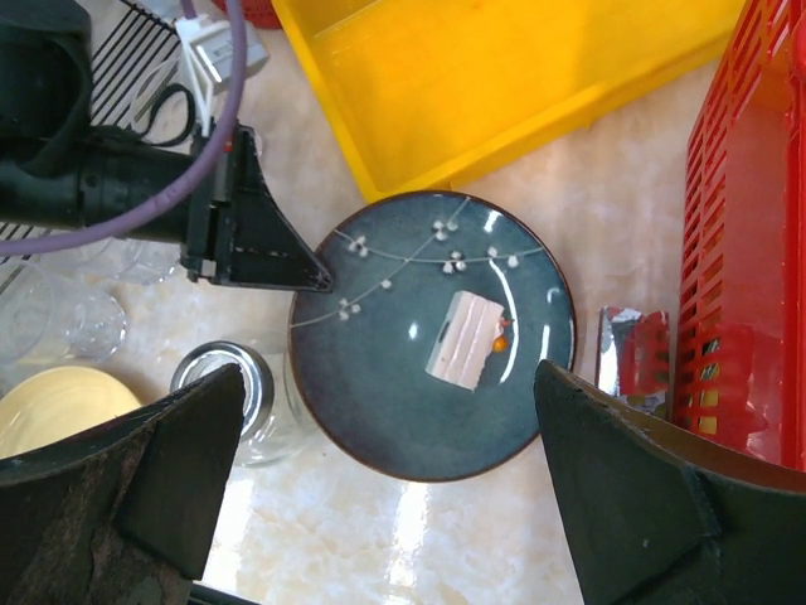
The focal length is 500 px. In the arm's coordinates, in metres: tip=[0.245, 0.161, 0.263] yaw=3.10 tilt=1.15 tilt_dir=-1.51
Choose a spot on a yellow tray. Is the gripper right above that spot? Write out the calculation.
Yellow tray: at (437, 91)
Spot straight below the gripper: (461, 414)
Gap right in the picture ~ -0.014 m
Gap up in the picture ~ 0.289 m
Picture right, in the arm's axes = (cos(yaw), sin(yaw)) = (cos(3.10), sin(3.10)) = (-0.999, 0.042)
Picture up, in the arm's axes = (-sin(yaw), cos(yaw)) = (-0.042, -0.999)
Move = gap right * picture right + gap up * picture up = -0.014 * (-0.999, 0.042) + 0.289 * (-0.042, -0.999) = (0.002, -0.289) m
Goal = tip + move = (0.245, 0.161) + (0.002, -0.289) = (0.247, -0.128) m
Distance to move = sqrt(0.002**2 + (-0.289)**2) = 0.289 m
Lined up (within 0.02 m)? 0.289 >= 0.02, so no
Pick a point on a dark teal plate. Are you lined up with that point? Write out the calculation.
Dark teal plate: at (365, 337)
Spot straight below the gripper: (461, 414)
Gap right in the picture ~ -0.071 m
Gap up in the picture ~ 0.058 m
Picture right, in the arm's axes = (cos(yaw), sin(yaw)) = (cos(3.10), sin(3.10)) = (-0.999, 0.042)
Picture up, in the arm's axes = (-sin(yaw), cos(yaw)) = (-0.042, -0.999)
Move = gap right * picture right + gap up * picture up = -0.071 * (-0.999, 0.042) + 0.058 * (-0.042, -0.999) = (0.068, -0.061) m
Goal = tip + move = (0.245, 0.161) + (0.068, -0.061) = (0.313, 0.100) m
Distance to move = sqrt(0.068**2 + (-0.061)**2) = 0.091 m
Lined up (within 0.02 m)? 0.091 >= 0.02, so no
